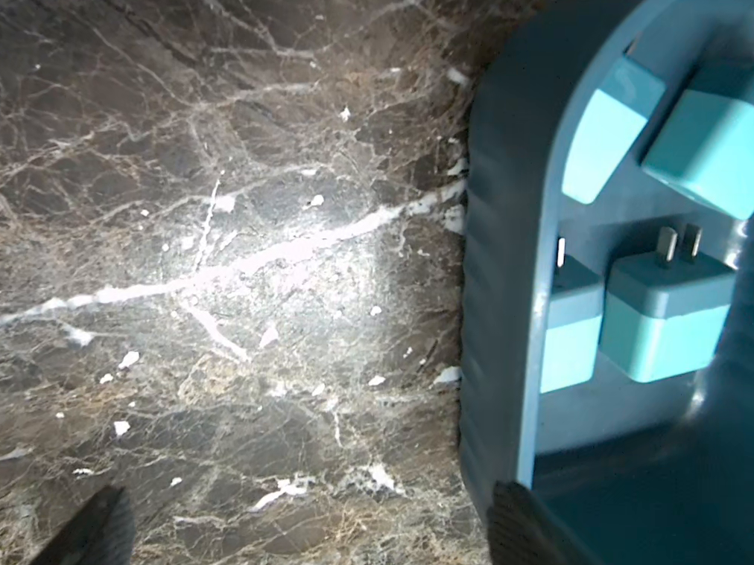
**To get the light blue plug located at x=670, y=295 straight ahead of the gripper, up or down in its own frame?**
down

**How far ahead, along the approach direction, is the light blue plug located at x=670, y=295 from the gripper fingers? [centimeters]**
10.3

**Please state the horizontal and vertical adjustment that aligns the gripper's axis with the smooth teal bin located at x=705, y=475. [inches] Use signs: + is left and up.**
(-7.9, -5.2)

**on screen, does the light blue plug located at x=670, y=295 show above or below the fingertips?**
above

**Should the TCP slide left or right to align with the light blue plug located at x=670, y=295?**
right

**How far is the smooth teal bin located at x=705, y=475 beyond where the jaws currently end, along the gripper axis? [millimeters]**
109

